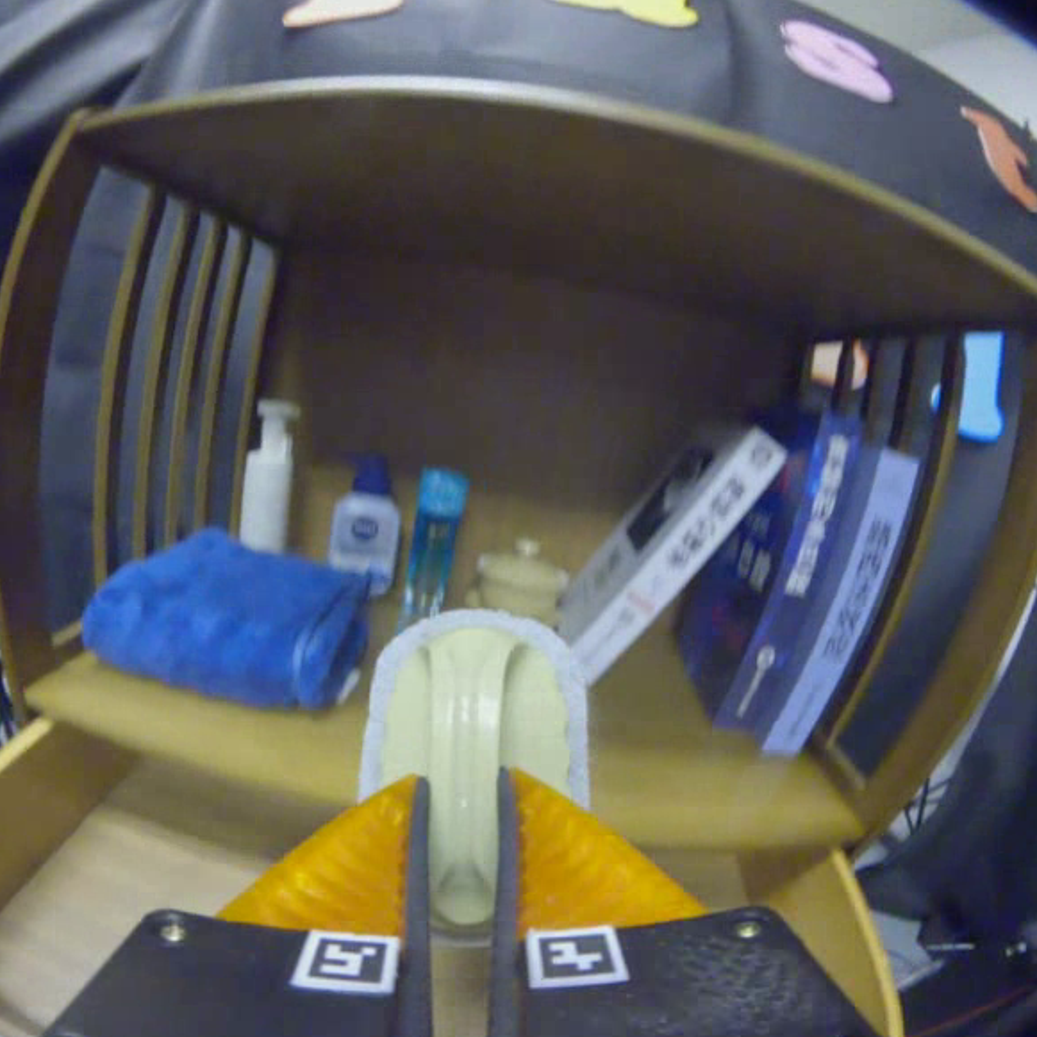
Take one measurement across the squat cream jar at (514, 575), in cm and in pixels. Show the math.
Physical span ~ 7.9 cm
Edge pixels: (475, 566), (565, 588)
Span in pixels = sqrt((565 - 475)**2 + (588 - 566)**2) = 93 px
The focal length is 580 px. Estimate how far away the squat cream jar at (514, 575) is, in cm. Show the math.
Depth = focal length * physical span / span in pixels = 580 * 7.9 / 93 = 49.3 cm
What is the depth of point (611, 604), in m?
0.42
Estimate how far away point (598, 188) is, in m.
0.25
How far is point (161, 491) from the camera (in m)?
0.41
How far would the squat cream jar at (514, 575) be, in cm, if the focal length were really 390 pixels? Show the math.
Depth = focal length * physical span / span in pixels = 390 * 7.9 / 93 = 33.1 cm
